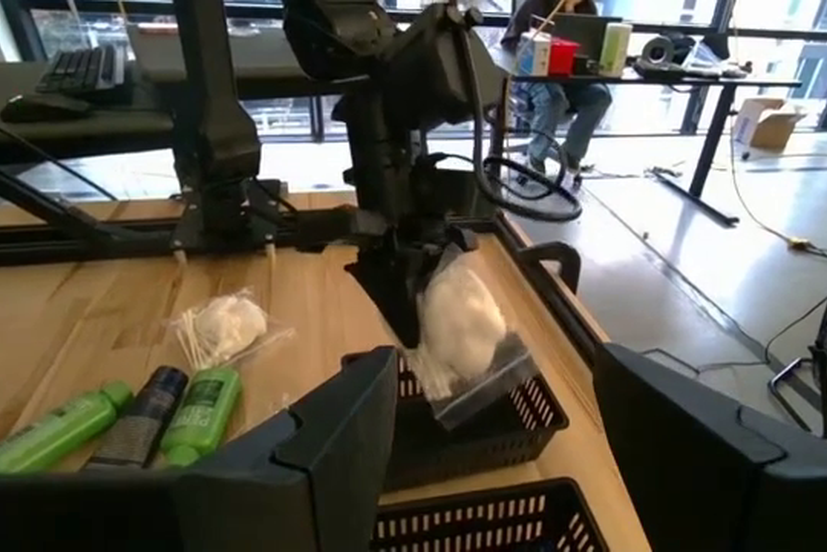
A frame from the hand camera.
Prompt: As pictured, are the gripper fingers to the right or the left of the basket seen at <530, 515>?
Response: left

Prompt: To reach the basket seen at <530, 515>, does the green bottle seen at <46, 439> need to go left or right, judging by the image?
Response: right

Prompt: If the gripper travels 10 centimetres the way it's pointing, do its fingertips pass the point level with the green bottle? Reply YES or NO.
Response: NO

